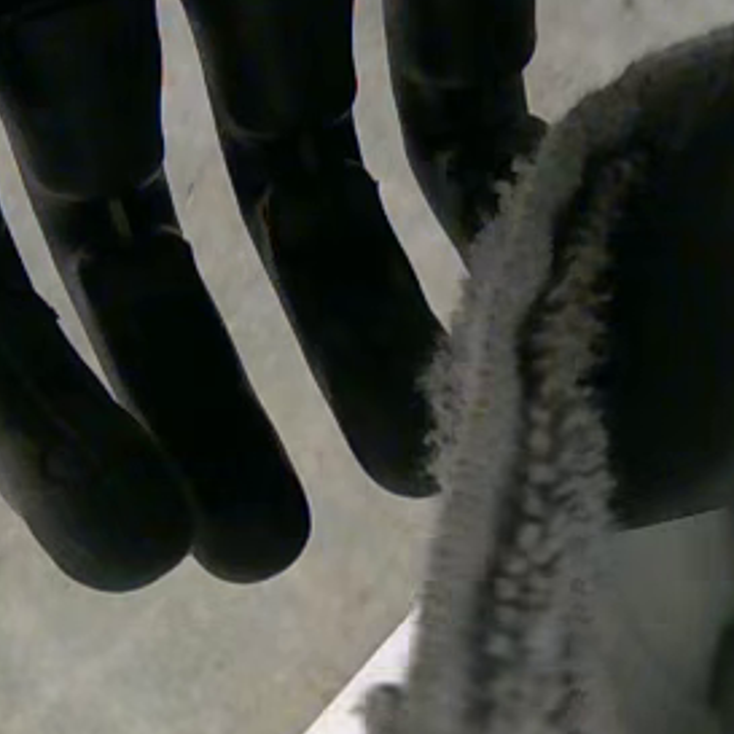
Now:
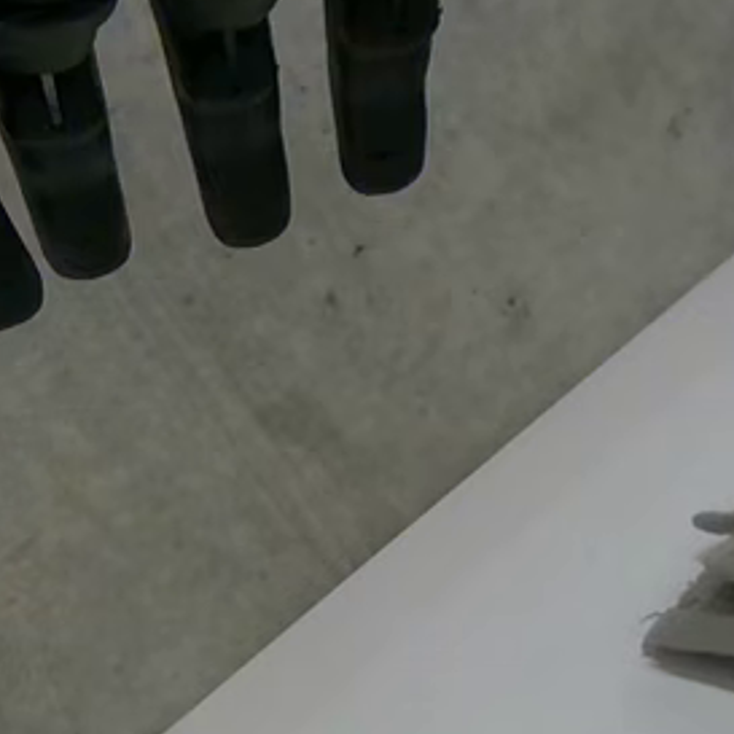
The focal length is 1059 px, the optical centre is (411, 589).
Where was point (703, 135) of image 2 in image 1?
out of view
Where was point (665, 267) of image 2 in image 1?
out of view
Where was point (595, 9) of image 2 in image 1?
out of view
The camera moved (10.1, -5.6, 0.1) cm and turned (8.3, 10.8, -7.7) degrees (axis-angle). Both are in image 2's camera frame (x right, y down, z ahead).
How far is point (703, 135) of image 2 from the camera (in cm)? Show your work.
Match in image 1: out of view, so can't triangulate
Depth by eye ≈ 80.9 cm
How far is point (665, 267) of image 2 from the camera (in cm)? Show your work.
Match in image 1: out of view, so can't triangulate
Depth by eye ≈ 80.2 cm
